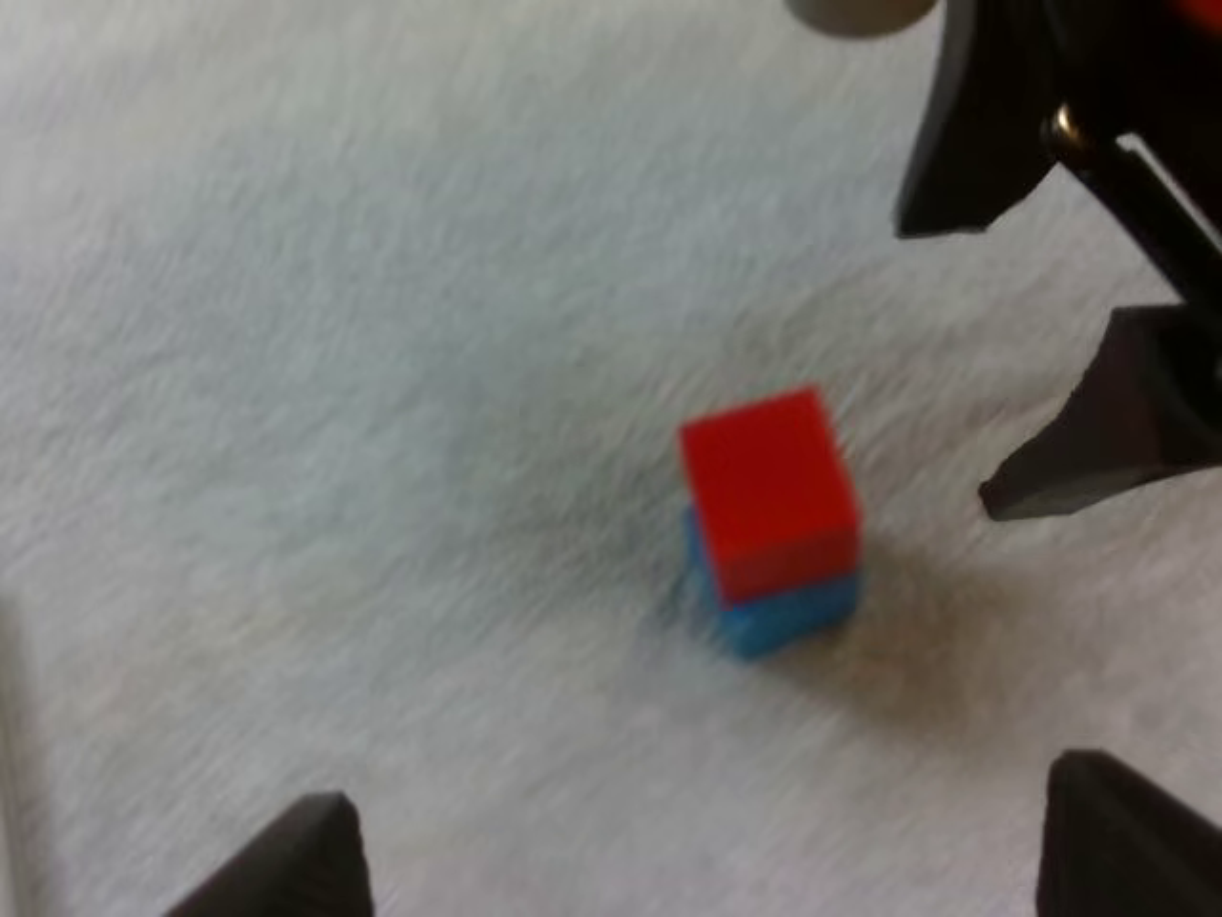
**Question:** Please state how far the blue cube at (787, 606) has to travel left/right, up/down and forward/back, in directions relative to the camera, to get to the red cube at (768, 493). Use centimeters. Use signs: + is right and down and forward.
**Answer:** -0.8, -3.3, -2.3

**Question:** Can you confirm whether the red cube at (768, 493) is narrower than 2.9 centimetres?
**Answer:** No.

